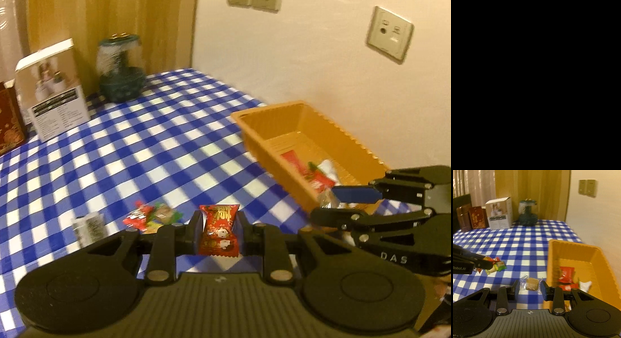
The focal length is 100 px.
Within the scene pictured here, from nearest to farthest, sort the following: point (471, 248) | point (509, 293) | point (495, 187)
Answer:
point (509, 293) < point (471, 248) < point (495, 187)

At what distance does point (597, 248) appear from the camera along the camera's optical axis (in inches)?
12.82

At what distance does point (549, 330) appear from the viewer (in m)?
0.039

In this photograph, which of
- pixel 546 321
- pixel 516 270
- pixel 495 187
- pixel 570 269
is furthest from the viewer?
pixel 495 187

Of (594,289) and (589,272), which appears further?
(589,272)

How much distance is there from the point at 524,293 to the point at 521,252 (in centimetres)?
18.6

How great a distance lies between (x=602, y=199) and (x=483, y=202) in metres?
1.585

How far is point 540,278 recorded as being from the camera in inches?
11.40

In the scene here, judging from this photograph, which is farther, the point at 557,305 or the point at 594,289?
the point at 594,289

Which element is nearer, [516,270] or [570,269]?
[570,269]

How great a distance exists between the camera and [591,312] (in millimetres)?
49

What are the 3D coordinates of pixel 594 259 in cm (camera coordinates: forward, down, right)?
(33.5, 1.9, 22.8)

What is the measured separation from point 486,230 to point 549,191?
497 millimetres

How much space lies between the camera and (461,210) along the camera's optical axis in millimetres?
452

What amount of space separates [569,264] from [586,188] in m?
0.393

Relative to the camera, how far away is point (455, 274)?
0.876 feet

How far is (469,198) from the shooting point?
2.407ft

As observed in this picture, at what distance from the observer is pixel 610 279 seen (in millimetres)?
224

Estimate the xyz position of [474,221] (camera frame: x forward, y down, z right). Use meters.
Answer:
(0.529, -0.233, -0.422)

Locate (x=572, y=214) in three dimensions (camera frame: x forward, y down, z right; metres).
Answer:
(0.571, -0.265, 0.238)

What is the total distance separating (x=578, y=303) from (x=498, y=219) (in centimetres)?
57.9

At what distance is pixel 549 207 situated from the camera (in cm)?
63.5

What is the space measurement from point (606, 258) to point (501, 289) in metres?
0.342
